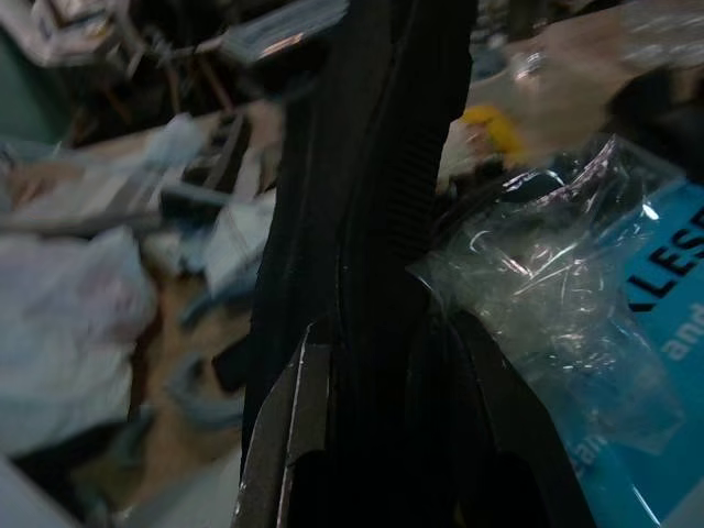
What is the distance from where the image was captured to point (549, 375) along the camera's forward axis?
10.1 centimetres

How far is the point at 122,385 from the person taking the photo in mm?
287

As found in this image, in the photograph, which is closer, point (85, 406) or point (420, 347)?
point (420, 347)

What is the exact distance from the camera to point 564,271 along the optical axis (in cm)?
10.9

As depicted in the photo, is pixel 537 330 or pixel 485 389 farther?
pixel 537 330

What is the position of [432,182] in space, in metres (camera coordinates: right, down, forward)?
(0.020, -0.019, 0.110)

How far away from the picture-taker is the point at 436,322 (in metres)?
0.094

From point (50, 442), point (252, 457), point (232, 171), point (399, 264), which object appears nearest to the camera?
point (252, 457)

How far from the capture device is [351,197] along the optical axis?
0.337 ft

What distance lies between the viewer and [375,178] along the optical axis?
0.102 m

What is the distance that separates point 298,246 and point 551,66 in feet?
1.337

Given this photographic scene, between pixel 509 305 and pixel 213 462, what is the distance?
0.701 ft

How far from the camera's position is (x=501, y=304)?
0.348 ft

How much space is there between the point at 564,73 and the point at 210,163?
13.84 inches

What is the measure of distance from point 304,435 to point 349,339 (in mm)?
22

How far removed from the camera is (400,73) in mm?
105

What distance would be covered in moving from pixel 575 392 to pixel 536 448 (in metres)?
0.040

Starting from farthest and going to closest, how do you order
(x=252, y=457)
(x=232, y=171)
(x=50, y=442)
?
(x=232, y=171), (x=50, y=442), (x=252, y=457)

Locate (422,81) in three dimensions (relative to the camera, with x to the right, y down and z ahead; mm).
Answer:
(17, -43, 108)

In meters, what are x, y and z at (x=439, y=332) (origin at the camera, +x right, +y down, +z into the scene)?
(0.018, 0.015, 0.093)

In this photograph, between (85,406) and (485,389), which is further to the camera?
(85,406)

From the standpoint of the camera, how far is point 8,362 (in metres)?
0.269

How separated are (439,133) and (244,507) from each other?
0.300ft
